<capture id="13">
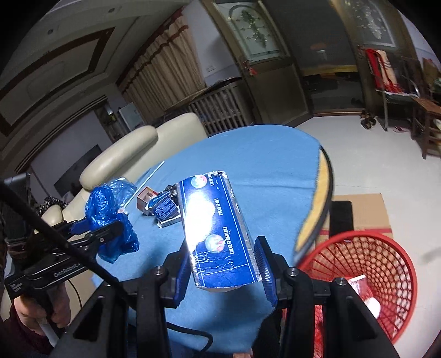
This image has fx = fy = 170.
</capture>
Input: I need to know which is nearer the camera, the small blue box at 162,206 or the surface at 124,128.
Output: The small blue box at 162,206.
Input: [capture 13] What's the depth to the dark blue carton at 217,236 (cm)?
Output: 10.2 centimetres.
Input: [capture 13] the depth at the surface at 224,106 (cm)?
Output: 204.8 centimetres.
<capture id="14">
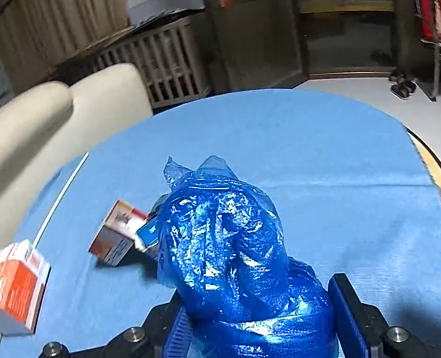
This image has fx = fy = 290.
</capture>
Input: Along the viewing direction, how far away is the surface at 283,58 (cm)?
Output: 221.1 centimetres.
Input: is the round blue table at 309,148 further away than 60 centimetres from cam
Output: No.
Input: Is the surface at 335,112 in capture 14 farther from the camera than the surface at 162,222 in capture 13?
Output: Yes.
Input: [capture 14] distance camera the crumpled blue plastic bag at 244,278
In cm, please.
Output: 9.4 centimetres.
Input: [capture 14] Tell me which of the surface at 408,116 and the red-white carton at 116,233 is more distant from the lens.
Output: The surface at 408,116.
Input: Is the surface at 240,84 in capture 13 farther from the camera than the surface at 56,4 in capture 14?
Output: No.
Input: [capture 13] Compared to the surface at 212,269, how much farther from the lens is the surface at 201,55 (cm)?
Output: 206.2 centimetres.
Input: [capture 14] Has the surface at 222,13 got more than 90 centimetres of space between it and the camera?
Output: Yes.
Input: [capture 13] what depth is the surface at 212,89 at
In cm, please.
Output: 193.8 centimetres.
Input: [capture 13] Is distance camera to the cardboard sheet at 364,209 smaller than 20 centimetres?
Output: No.
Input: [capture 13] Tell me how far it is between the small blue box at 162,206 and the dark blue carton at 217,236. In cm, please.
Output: 31.3 centimetres.
